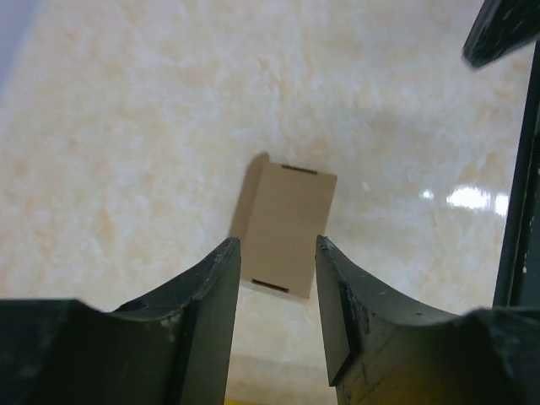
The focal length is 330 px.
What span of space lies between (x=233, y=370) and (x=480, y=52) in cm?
35.3

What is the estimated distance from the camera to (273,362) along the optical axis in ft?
1.144

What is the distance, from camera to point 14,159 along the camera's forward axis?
1.553 feet

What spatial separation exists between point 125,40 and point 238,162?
0.268m

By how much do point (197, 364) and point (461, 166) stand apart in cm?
35.9

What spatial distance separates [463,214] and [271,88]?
10.45 inches

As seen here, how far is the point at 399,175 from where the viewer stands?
0.362 metres

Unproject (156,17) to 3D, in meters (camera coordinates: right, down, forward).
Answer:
(-0.171, -0.270, 0.475)

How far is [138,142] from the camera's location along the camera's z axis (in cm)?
43.7

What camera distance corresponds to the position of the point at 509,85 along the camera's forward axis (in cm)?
35.7

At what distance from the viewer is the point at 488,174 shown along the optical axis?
1.129 feet

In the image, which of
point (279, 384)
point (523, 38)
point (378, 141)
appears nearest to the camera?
point (523, 38)

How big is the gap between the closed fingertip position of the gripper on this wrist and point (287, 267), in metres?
0.194

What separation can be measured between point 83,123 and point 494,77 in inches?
20.69

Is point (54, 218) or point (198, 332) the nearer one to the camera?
point (198, 332)

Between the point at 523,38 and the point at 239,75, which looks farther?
the point at 239,75

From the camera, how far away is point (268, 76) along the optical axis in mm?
418

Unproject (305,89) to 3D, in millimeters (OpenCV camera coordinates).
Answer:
(38, -140, 405)

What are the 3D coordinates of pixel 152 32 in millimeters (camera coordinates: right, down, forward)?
(-176, -246, 470)

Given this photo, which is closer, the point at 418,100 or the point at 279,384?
the point at 279,384

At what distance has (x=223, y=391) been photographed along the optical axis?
110 mm

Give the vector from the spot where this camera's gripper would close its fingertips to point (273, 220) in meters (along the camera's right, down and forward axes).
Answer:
(-0.002, -0.001, 0.200)

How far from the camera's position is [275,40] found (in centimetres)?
42.7

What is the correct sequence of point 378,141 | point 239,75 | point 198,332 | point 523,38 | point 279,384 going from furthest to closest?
point 239,75 > point 378,141 > point 279,384 > point 523,38 > point 198,332

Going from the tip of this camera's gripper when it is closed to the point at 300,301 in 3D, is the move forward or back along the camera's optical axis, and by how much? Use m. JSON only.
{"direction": "forward", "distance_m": 0.207}

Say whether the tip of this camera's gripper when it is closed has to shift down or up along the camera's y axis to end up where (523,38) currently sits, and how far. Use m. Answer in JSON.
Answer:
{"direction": "up", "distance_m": 0.092}

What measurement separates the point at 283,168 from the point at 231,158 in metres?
0.079
